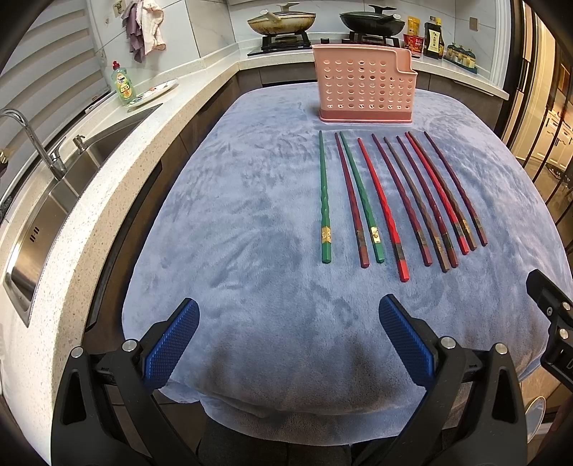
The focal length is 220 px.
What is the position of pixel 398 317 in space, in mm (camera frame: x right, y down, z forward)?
(52, 40, 88)

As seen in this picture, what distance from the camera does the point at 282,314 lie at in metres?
0.185

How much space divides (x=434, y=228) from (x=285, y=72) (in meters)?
0.804

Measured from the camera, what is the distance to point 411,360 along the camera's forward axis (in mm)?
70

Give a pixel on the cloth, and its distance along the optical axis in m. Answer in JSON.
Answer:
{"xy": [251, 222], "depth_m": 0.249}

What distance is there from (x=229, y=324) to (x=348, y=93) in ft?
1.257

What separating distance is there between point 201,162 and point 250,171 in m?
0.105

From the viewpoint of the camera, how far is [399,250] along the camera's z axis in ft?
0.647

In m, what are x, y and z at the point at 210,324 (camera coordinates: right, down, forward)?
(-0.073, 0.087, 0.186)

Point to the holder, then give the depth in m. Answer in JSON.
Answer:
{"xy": [364, 86], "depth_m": 0.299}

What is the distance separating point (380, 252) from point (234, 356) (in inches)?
6.58

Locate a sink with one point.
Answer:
[54, 201]

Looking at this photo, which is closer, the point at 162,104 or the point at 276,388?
the point at 276,388

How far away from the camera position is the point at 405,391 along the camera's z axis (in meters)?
0.126

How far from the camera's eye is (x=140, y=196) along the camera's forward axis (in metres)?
0.282

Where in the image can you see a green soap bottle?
(124,86)

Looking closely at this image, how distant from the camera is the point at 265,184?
28.5 cm

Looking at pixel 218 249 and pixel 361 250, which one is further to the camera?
pixel 218 249

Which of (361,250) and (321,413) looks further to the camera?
(361,250)

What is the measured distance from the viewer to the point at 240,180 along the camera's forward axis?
29.6 cm

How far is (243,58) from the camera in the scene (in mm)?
672
